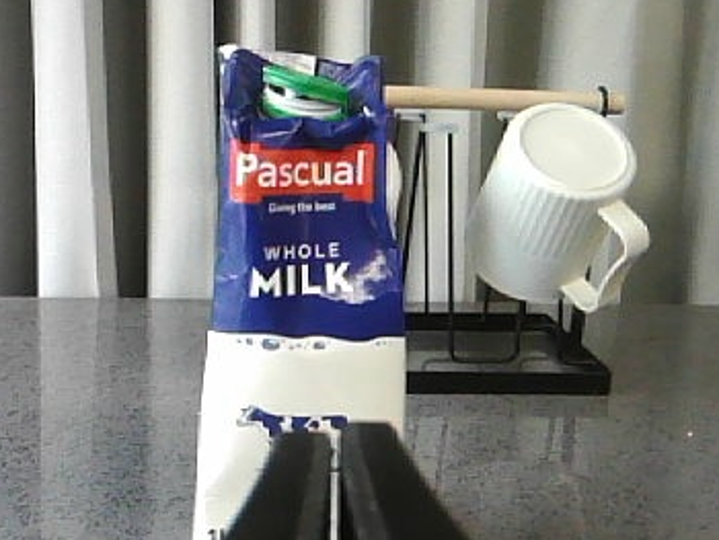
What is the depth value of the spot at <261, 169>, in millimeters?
323

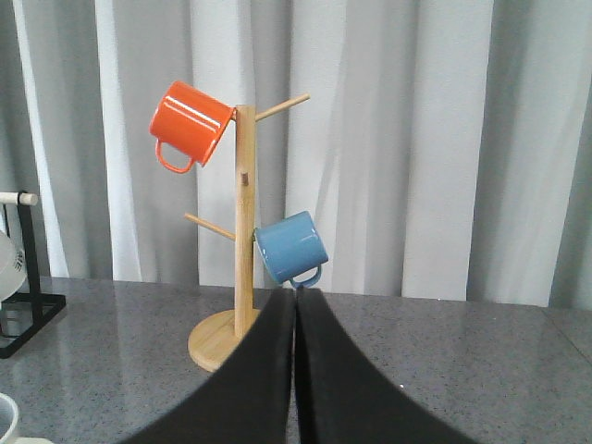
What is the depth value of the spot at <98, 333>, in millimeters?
576

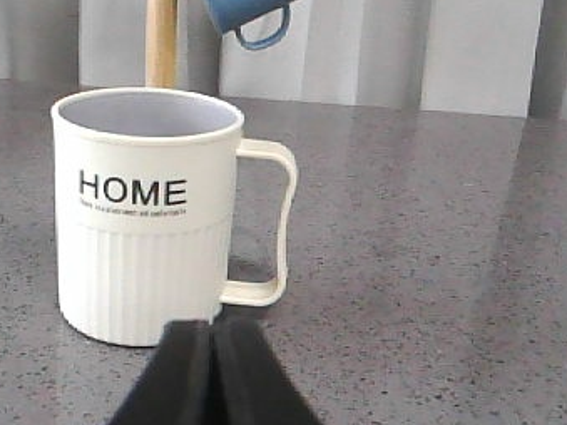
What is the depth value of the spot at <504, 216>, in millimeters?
541

